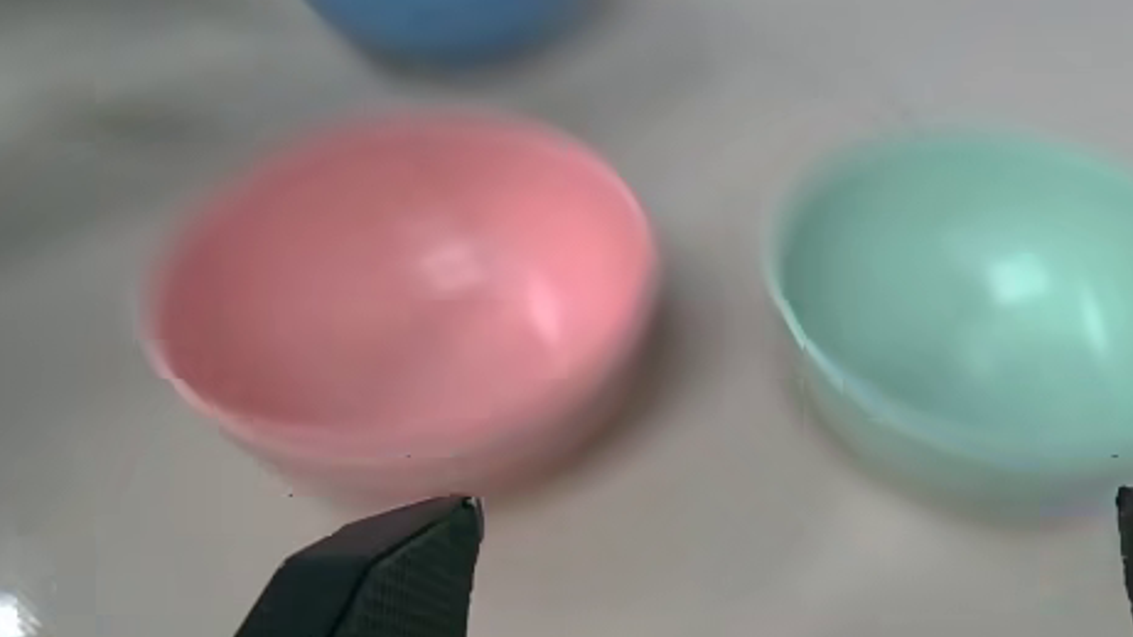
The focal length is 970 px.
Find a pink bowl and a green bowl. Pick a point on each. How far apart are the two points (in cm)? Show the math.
Pink bowl: at (411, 308), depth ≈ 31.0 cm
Green bowl: at (1016, 320), depth ≈ 31.6 cm
Gap in the image plane ≈ 19.5 cm
Depth gap = 31.6 − 31.0 = 0.6 cm
Distance = √(gap in the image plane² + depth gap²) = √(19.5² + 0.6²) = 19.5 cm
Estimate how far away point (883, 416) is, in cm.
25.4
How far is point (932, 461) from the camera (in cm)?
25.9
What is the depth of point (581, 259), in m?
0.30
